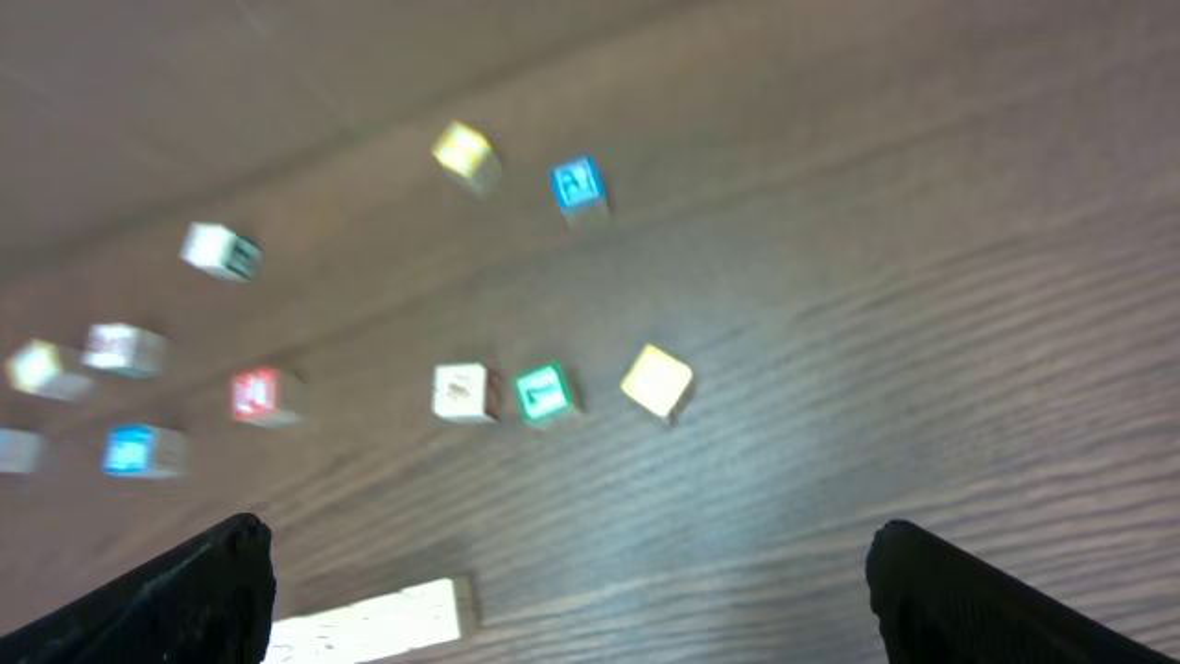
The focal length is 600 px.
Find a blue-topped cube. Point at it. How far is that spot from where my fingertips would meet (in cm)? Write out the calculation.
Where the fingertips would meet: pixel (583, 549), depth: about 9.5 cm
Blue-topped cube: pixel (579, 192), depth: about 38.7 cm
Ahead = object depth - fingertip depth = 38.7 - 9.5 = 29.2 cm
Right of the fingertips: about -0.3 cm
Down from the fingertips: about -12.3 cm
Distance = sqrt(ahead^2 + right^2 + down^2) = sqrt(29.2^2 + (-0.3)^2 + (-12.3)^2) = 31.7 cm
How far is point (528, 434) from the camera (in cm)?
37.3
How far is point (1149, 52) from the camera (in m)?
0.36
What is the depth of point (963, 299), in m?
0.34
